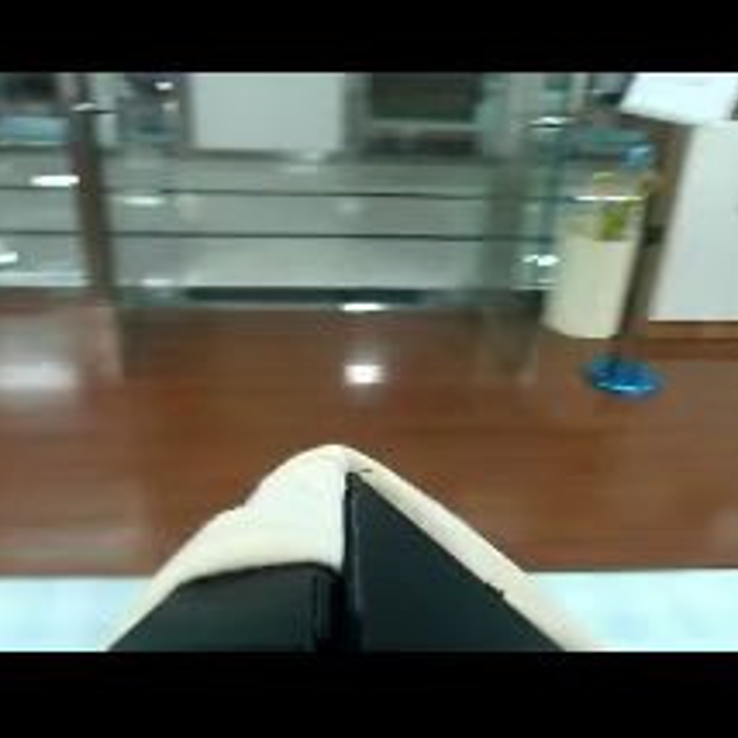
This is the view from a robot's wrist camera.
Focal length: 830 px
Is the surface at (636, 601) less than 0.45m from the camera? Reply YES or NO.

NO

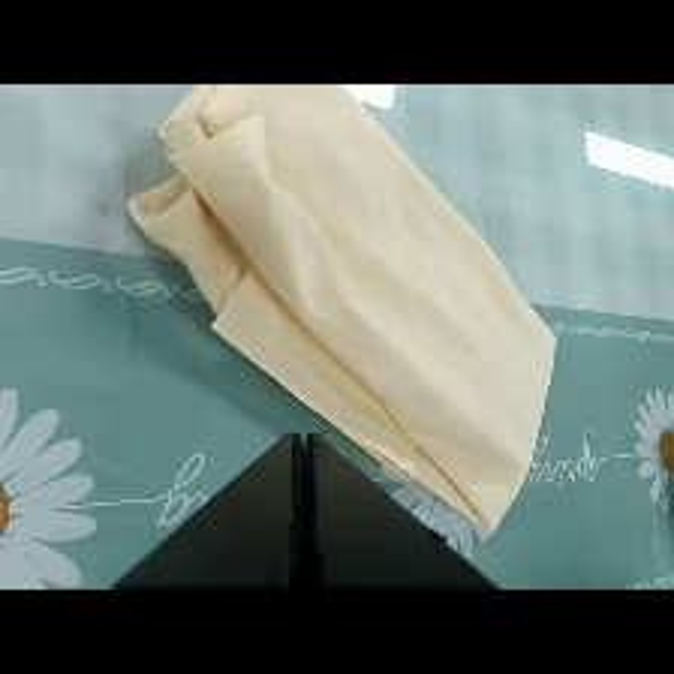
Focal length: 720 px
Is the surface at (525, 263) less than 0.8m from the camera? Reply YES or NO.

YES

